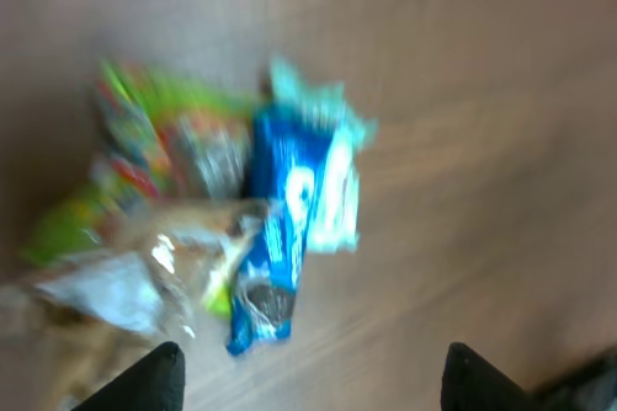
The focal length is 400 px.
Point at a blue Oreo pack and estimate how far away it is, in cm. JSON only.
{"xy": [291, 142], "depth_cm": 25.3}
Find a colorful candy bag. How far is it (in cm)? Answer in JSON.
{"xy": [319, 102], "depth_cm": 26.4}
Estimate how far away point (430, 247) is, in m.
0.380
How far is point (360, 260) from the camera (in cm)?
35.5
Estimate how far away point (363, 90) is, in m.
0.314
